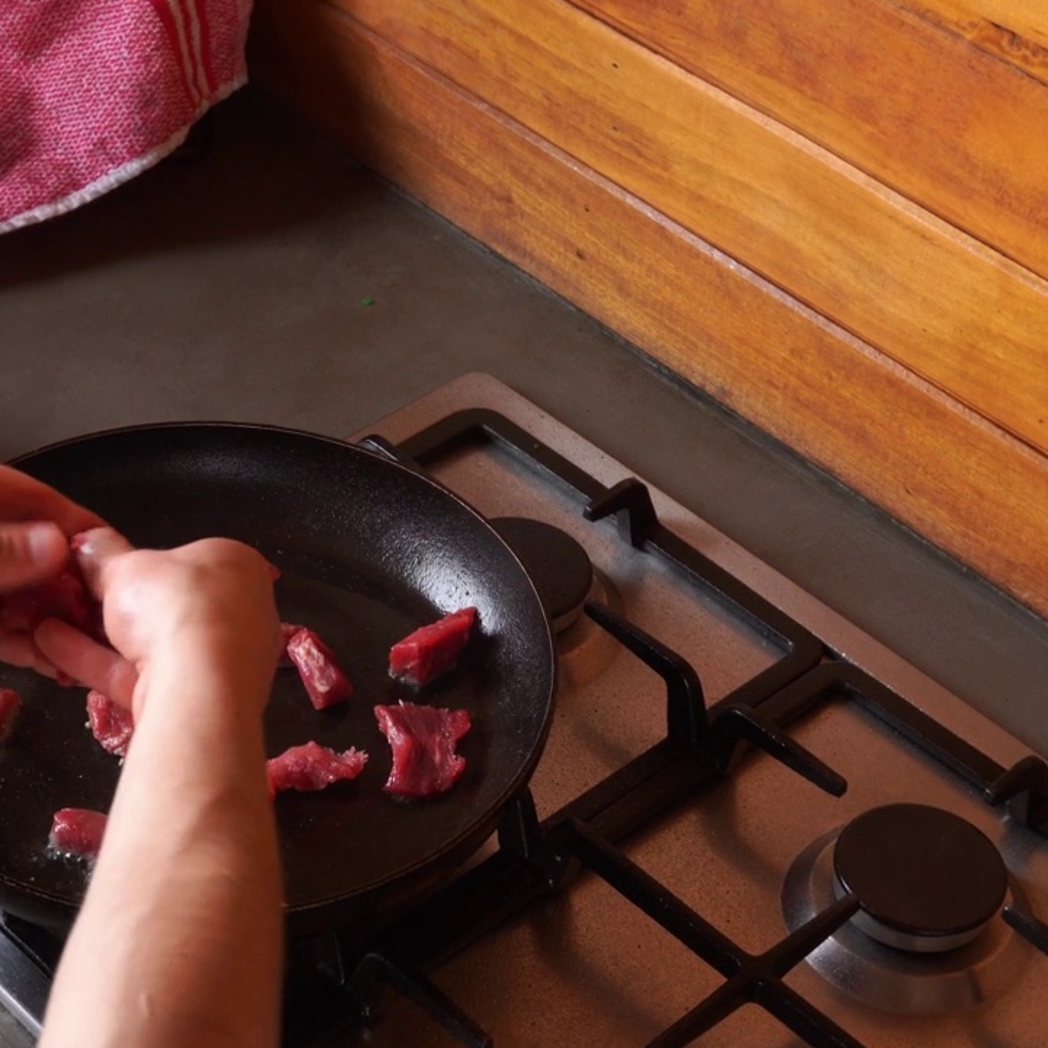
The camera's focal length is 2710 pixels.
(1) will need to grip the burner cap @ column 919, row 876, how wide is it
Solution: ~3 in.
